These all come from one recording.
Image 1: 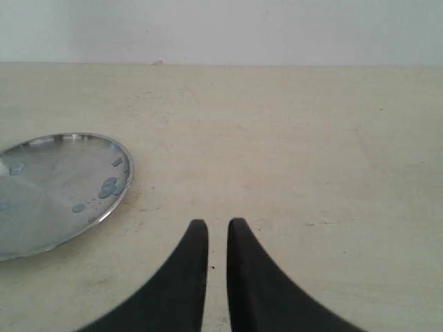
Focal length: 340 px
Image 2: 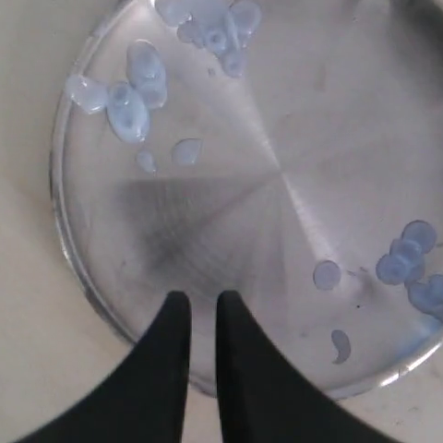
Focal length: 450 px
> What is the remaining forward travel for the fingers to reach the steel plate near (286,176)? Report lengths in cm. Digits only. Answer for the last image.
10.1
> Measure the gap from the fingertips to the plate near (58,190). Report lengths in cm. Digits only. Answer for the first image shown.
33.0
